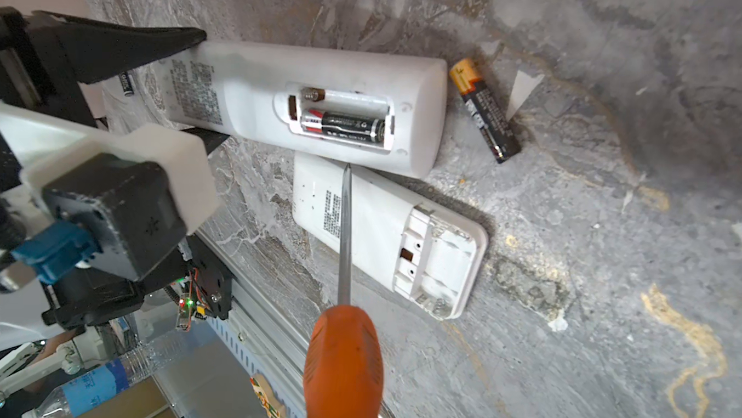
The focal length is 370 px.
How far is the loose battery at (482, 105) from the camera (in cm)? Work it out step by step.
Actual size ≈ 4.3 cm
Edges: (457, 62), (512, 156)
Apparent size = sqrt((512 - 457)^2 + (156 - 62)^2) = 109 px
Depth = focal length * actual size / apparent size = 370 * 4.3 / 109 = 14.6 cm
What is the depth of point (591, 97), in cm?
13.0
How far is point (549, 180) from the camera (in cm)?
14.8
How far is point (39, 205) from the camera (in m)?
0.120
